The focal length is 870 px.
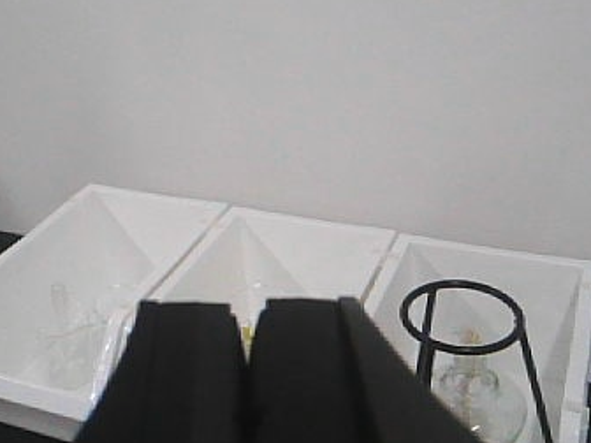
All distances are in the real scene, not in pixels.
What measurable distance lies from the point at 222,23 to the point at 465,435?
2.366 feet

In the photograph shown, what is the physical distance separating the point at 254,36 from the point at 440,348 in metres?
0.34

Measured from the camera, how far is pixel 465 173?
75.8 centimetres

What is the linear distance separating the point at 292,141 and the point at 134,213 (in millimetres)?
172

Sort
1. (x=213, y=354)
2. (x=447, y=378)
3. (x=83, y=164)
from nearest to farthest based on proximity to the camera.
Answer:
(x=213, y=354)
(x=447, y=378)
(x=83, y=164)

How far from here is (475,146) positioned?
743 millimetres

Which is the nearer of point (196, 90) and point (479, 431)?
point (479, 431)

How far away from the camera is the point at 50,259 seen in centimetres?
79.7

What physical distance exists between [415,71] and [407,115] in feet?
0.14

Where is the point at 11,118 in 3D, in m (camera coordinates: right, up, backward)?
(-0.311, 0.112, -0.932)

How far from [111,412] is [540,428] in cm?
58.3

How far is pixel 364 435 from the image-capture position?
0.09 metres

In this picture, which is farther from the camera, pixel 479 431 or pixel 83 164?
pixel 83 164

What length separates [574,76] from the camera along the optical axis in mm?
685

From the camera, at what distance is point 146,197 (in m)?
0.83

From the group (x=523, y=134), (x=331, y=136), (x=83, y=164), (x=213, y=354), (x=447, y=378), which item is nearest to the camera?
(x=213, y=354)

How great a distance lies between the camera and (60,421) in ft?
2.26

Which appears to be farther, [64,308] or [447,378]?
[64,308]

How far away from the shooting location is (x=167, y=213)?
0.82 meters

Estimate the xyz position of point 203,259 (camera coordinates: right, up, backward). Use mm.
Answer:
(-78, -32, -743)

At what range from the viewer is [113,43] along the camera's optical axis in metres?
0.83

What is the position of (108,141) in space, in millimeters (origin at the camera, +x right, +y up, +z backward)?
(-196, 83, -896)

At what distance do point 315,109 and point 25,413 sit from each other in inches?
13.99
